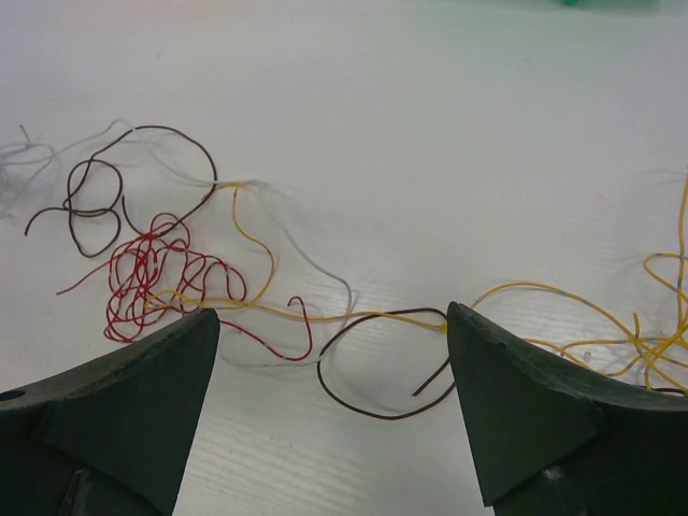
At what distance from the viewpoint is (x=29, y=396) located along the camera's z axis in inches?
2.89

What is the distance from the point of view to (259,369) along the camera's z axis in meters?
0.260

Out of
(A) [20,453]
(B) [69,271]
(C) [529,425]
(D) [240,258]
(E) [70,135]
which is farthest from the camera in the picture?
(E) [70,135]

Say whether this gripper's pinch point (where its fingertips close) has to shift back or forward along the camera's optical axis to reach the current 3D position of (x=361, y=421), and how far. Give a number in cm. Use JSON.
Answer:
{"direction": "forward", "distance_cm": 9.0}

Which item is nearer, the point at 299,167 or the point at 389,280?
the point at 389,280

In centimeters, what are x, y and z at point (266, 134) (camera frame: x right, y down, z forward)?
(-5.7, -9.0, 30.3)

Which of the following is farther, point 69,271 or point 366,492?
point 69,271

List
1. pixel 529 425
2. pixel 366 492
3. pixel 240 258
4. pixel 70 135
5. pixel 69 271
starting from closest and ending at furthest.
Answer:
pixel 529 425
pixel 366 492
pixel 240 258
pixel 69 271
pixel 70 135

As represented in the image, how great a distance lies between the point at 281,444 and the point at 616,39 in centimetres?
32.2

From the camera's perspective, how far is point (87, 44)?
36.9 centimetres

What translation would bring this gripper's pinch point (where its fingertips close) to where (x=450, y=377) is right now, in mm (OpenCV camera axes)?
(63, 45, 86)

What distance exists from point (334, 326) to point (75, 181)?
24.3cm

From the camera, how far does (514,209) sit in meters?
0.250

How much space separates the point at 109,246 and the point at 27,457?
0.282 metres

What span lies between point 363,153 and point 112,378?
8.94 inches

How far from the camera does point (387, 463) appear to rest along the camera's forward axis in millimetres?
231

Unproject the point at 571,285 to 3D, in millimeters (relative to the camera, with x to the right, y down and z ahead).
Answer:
(124, 13, 233)

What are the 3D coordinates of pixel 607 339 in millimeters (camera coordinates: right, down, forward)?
(138, 41, 222)

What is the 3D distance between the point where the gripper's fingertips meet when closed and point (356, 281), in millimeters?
113

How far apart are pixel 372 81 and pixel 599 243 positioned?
0.587 feet

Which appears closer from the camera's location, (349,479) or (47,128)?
(349,479)

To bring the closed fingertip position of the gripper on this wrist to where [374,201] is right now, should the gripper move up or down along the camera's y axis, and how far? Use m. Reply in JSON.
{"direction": "up", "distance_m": 0.057}

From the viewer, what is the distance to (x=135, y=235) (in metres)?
0.306

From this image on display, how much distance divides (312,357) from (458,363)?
135mm

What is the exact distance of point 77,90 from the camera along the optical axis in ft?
1.173

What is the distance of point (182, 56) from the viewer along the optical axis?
341 mm

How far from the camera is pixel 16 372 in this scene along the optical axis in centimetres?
29.9
